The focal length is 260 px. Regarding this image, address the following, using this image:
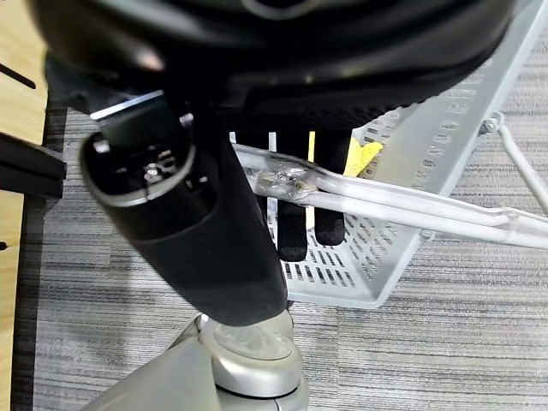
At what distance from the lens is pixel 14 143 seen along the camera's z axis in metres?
0.49

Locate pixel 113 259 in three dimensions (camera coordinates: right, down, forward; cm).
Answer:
(-36.4, 10.4, 58.9)

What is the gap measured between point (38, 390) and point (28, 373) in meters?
0.04

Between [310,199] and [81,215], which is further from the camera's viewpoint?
[81,215]

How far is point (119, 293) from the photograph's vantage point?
0.58m

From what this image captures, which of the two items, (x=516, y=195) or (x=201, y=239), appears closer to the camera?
(x=201, y=239)

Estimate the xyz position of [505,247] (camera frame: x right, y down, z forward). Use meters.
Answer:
(0.456, 0.068, 0.507)

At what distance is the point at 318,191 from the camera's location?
0.10m

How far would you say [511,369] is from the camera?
493 mm

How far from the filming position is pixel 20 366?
0.57 metres

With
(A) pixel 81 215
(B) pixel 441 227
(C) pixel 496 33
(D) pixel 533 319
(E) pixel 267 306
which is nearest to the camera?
(C) pixel 496 33

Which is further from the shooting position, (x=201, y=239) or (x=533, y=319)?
(x=533, y=319)

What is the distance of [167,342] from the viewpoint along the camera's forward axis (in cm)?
56.0

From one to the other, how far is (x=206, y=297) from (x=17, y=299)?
771mm

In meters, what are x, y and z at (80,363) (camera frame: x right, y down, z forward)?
(-0.430, 0.334, 0.573)

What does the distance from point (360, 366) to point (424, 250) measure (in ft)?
0.88

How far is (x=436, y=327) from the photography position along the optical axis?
1.681ft

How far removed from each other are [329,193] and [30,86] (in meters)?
0.69

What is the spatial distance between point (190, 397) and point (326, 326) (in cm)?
45.9

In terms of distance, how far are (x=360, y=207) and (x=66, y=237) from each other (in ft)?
2.36

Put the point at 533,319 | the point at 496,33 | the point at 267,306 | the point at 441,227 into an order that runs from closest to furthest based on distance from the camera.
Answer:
the point at 496,33
the point at 267,306
the point at 441,227
the point at 533,319

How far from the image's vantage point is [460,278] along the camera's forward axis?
51.3cm

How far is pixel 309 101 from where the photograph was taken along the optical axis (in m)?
0.06
